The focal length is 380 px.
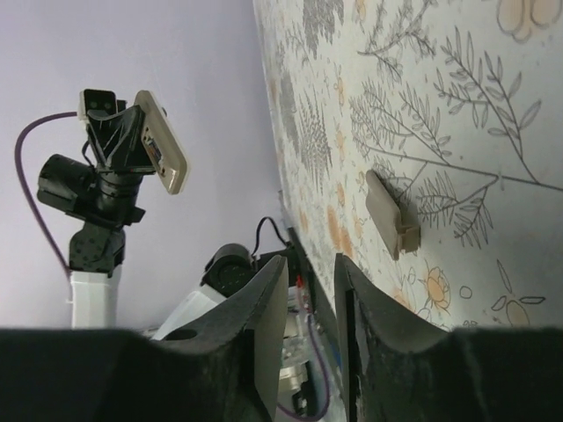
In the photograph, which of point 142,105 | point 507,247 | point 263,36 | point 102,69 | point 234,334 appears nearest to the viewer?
point 234,334

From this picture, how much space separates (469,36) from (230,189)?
2.657 ft

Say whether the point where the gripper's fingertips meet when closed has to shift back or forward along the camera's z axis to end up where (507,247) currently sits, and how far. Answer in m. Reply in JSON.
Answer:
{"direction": "back", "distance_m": 0.050}

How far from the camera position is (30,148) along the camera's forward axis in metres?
0.82

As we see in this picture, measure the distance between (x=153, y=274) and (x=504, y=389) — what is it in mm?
971

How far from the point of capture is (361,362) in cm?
7.7

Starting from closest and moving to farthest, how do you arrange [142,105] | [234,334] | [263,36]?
[234,334] → [142,105] → [263,36]

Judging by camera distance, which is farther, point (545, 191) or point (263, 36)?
point (263, 36)

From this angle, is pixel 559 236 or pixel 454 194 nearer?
pixel 559 236

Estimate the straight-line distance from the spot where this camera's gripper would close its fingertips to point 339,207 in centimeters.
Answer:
15.0

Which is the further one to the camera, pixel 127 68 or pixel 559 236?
pixel 127 68

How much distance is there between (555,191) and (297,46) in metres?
0.30

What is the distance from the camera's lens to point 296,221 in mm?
633

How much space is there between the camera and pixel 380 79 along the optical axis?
0.17 meters

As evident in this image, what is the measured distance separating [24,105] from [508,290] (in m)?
0.93

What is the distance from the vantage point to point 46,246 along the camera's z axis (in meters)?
0.89

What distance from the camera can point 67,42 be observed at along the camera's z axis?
0.77m

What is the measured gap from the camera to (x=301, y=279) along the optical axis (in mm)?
608

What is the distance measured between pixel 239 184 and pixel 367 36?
2.398 feet

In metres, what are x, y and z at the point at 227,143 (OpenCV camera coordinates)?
(-0.118, -0.149, 0.859)

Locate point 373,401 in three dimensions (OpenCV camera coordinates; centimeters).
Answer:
(1.6, 3.3, 6.3)

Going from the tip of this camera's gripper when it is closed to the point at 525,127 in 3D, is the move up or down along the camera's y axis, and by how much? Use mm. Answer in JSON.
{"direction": "up", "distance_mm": 40}

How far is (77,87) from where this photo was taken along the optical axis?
792mm

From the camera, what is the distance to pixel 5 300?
91.4cm

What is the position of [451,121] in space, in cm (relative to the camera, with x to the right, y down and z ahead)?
(5.4, -2.8, 11.6)

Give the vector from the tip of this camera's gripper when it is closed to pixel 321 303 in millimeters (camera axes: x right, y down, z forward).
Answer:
(41, 100, 342)

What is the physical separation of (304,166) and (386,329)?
36.2 centimetres
